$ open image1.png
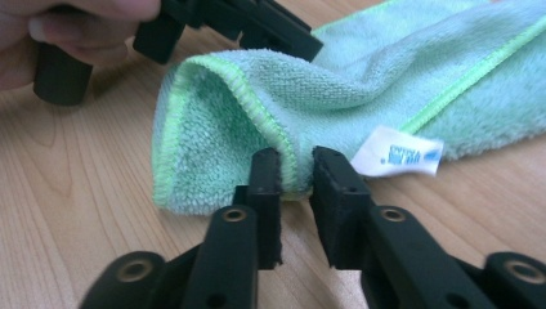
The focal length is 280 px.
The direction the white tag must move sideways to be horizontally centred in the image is left.
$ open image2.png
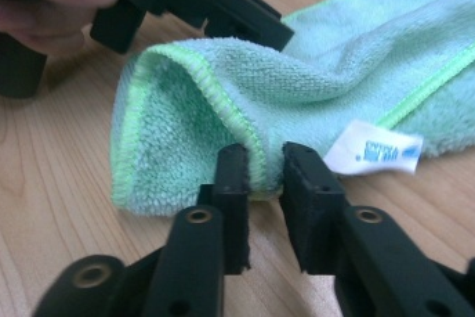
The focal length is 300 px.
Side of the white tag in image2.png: right.
